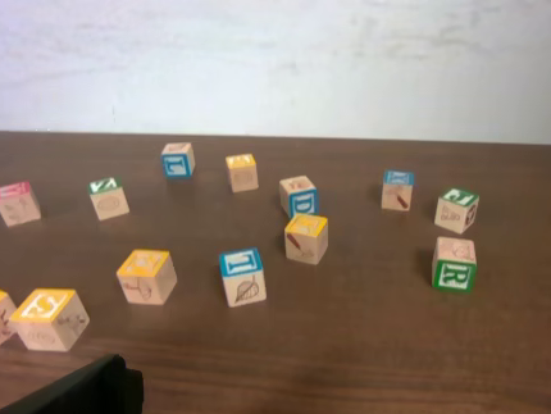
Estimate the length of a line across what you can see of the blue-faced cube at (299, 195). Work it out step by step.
Physical size ≈ 3.7 cm
Edge pixels: (281, 199), (316, 193)
Size in the image = √((316 − 281)² + (199 − 193)²) = 36 px
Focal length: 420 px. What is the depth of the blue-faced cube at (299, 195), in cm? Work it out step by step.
Depth = focal length × physical size / size in the image = 420 × 3.7 / 36 = 43.2 cm
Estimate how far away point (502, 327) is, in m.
0.31
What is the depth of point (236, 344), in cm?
29.3
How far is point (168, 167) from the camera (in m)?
0.49
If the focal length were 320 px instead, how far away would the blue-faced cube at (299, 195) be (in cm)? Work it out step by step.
Depth = focal length × physical size / size in the image = 320 × 3.7 / 36 = 32.9 cm
